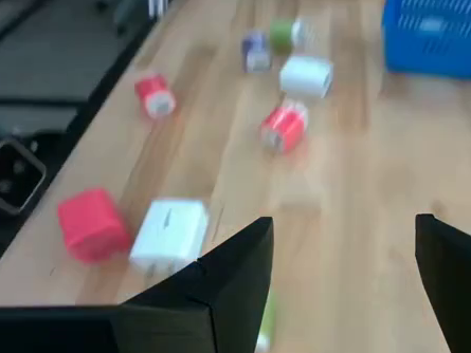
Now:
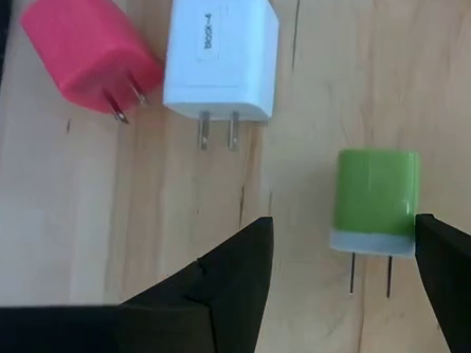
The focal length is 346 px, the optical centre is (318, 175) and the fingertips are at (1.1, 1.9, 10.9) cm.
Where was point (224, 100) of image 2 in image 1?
[167, 255]
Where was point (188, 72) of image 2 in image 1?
[151, 238]
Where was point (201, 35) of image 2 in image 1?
[163, 220]
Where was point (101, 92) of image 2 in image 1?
[90, 248]
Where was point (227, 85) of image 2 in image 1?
[171, 247]
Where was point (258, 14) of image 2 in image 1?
[197, 212]
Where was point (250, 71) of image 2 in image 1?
[186, 240]
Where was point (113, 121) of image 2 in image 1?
[87, 268]
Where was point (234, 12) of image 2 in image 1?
[184, 210]
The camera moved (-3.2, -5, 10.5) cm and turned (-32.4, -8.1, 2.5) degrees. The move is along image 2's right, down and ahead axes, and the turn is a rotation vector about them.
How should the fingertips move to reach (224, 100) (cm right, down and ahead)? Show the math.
Same point in image 1: (167, 255)
Lens distortion: small
Corrected for the turn = (167, 255) rotated by (32.4, 8.1, -2.5) degrees = (219, 60)
Shift in y = 60 - 100 = -40 px
Pixels from centre = 60 - 175 = -115 px
Depth = (focal length * move down - pixels from centre * move ahead) / shift = (346 * (-5) - (-115) * 10.5) / (-40) = (-1730 - (-1207.5)) / (-40) = -522.5 / (-40) = 13.1 cm
Right of the camera = (x - centre x) * depth / focal length = (224 - 318) * 13.1 / 346 = -3.6 cm
Down from the camera = (y - centre y) * depth / focal length = (100 - 175) * 13.1 / 346 = -2.8 cm
From the fingertips = (right, down, depth) - fingertips = (-3.6, -2.8, 13.1) - (1.1, 1.9, 10.9) = (-4.7, -4.7, 2.2) cm
If I closed now, would that point be between the fingertips? no
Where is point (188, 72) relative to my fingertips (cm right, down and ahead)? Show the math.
Same point in image 1: (151, 238)
Lens distortion: small, but the parallax is too slight for a reliable depth
Depth by eye ~ 13.7 cm
Right of the camera = (x - centre x) * depth / focal length = (188 - 318) * 13.7 / 346 = -5.1 cm
Down from the camera = (y - centre y) * depth / focal length = (72 - 175) * 13.7 / 346 = -4.1 cm
From the fingertips = (right, down, depth) - fingertips = (-5.1, -4.1, 13.7) - (1.1, 1.9, 10.9) = (-6.2, -6.0, 2.8) cm
If I closed now, would that point be between the fingertips? no
